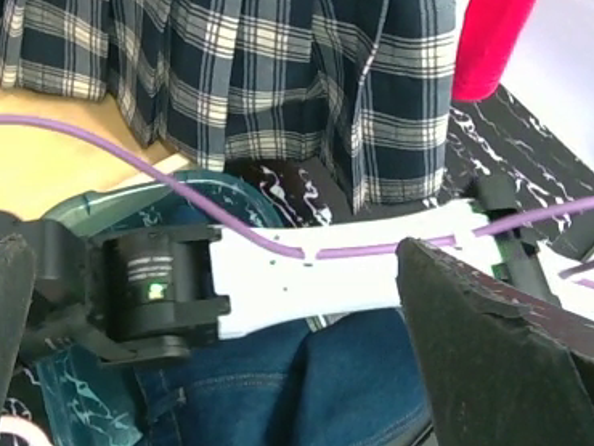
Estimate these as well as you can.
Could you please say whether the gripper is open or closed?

It is open.

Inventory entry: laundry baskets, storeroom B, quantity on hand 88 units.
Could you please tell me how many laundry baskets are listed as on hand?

The entry lists 88 units on hand.

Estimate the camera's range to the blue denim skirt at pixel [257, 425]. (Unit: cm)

about 48 centimeters

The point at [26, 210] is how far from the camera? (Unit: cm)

about 61 centimeters

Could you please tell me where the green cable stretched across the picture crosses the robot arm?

The cable is purple, not green.

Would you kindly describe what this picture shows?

A white and black robot arm with a cable along it reaches over blue denim in a teal container, with plaid fabric lying nearby on a dark marbled surface.

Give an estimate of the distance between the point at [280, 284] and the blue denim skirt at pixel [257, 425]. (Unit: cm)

about 15 centimeters

